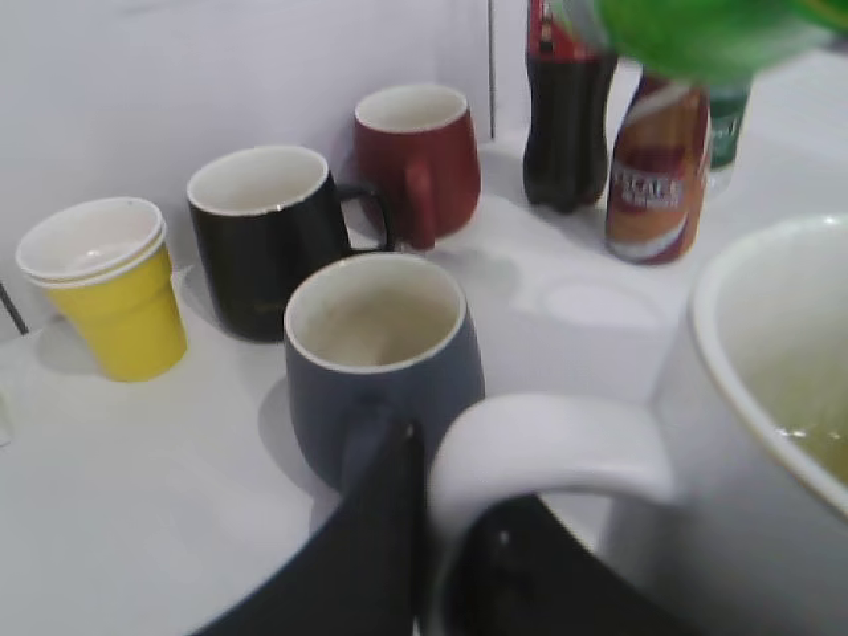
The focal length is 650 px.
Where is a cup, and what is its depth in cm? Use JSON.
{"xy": [416, 146], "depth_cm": 41.4}
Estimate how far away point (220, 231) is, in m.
0.35
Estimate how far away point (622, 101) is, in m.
0.60
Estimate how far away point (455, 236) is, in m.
0.46
